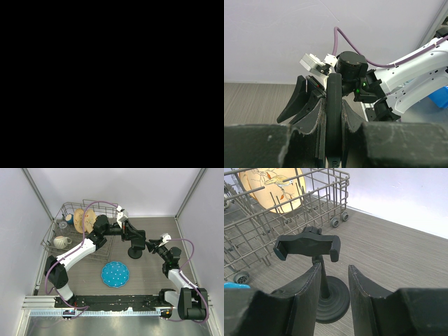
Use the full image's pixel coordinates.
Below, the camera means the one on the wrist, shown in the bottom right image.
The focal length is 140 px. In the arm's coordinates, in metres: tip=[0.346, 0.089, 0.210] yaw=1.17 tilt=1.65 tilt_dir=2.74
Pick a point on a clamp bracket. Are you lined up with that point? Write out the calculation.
Clamp bracket: at (306, 245)
Where the gripper would land if it went straight down: (336, 324)
Error right in the picture ≈ -0.033 m
Error up in the picture ≈ 0.029 m
Picture right, in the arm's axes = (cos(yaw), sin(yaw)) = (cos(1.17), sin(1.17)) = (0.390, 0.921)
Picture up, in the arm's axes = (-sin(yaw), cos(yaw)) = (-0.921, 0.390)
Move = error right * picture right + error up * picture up = -0.033 * (0.390, 0.921) + 0.029 * (-0.921, 0.390) = (-0.040, -0.019) m
New position = tip + move = (0.346, 0.089) + (-0.040, -0.019) = (0.306, 0.070) m
Distance to move = sqrt((-0.040)^2 + (-0.019)^2) = 0.044 m
Lined up (within 0.02 m)? 0.044 >= 0.02, so no
